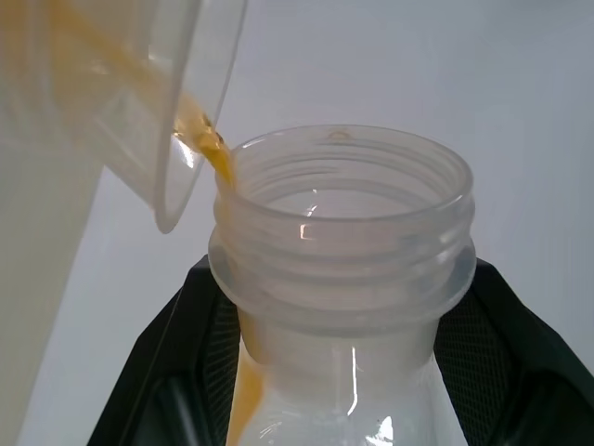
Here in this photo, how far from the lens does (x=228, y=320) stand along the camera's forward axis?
0.070 metres

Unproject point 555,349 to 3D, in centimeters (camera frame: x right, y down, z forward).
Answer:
(4.4, 2.1, 6.1)

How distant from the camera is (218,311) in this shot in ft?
0.218

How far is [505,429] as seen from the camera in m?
0.063

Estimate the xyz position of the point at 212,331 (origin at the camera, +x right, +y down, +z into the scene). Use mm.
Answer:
(-14, 19, 64)

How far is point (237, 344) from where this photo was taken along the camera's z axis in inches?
3.06

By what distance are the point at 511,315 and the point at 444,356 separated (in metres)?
0.020

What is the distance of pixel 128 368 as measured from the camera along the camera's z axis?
2.42 inches

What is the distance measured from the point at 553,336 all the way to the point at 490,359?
11 mm

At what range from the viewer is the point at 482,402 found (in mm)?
68

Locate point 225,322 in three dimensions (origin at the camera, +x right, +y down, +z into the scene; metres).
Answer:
(-0.013, 0.019, 0.069)

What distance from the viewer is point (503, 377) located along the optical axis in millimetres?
63

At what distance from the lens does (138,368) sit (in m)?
0.061

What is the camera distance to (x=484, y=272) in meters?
0.074
